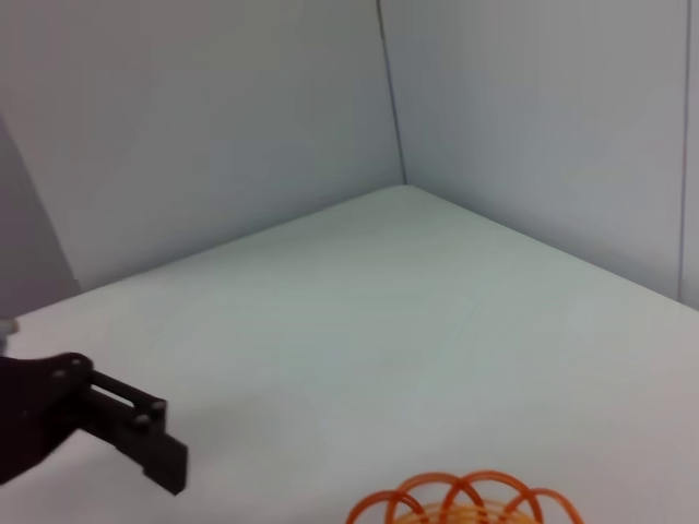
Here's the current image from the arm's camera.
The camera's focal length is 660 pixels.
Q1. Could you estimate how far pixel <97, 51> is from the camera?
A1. 63.8cm

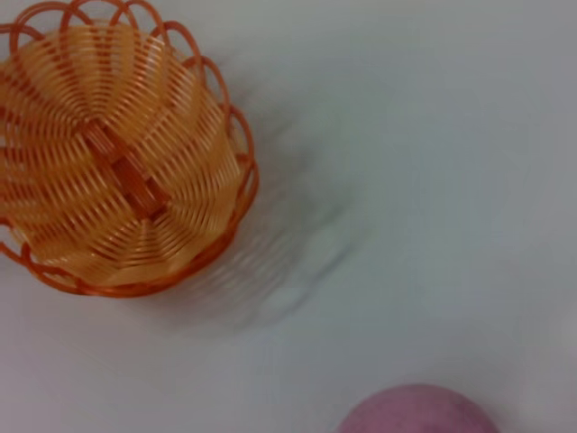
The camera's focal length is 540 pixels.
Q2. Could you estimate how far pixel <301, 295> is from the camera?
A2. 24.8cm

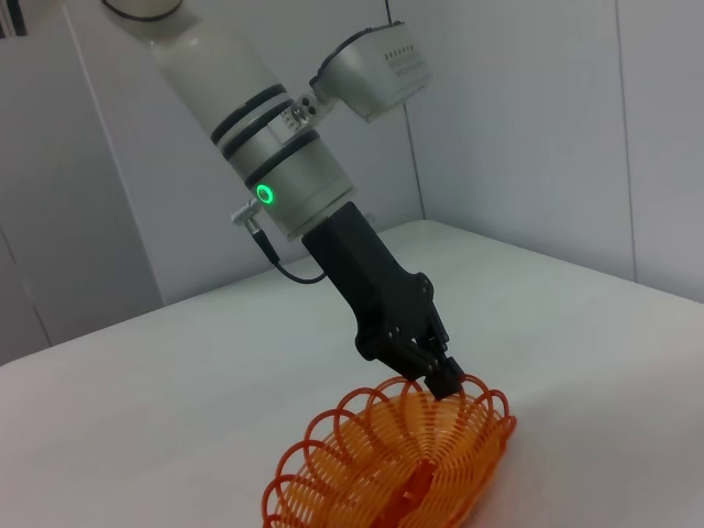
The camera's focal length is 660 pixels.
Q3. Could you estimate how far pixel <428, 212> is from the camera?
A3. 100.1cm

